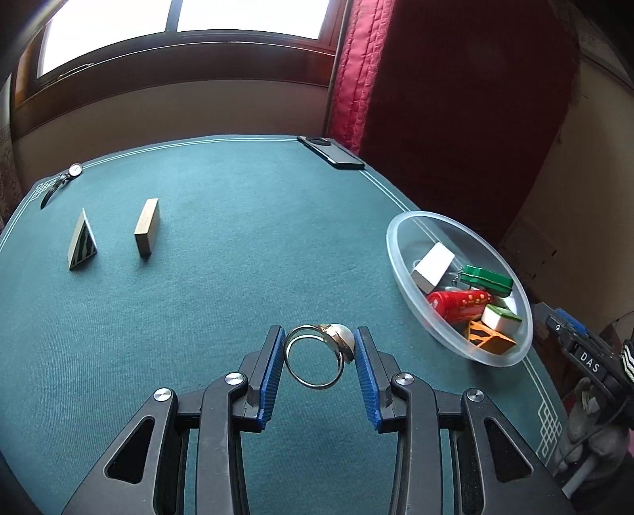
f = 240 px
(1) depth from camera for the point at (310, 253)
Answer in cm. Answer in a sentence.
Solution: I'd estimate 24.7 centimeters.
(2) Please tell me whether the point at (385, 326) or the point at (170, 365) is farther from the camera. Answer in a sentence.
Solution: The point at (385, 326) is deeper.
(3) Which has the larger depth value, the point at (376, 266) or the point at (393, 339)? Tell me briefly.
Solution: Probably the point at (376, 266).
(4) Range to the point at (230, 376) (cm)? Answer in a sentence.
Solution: It's about 8.0 centimeters away.
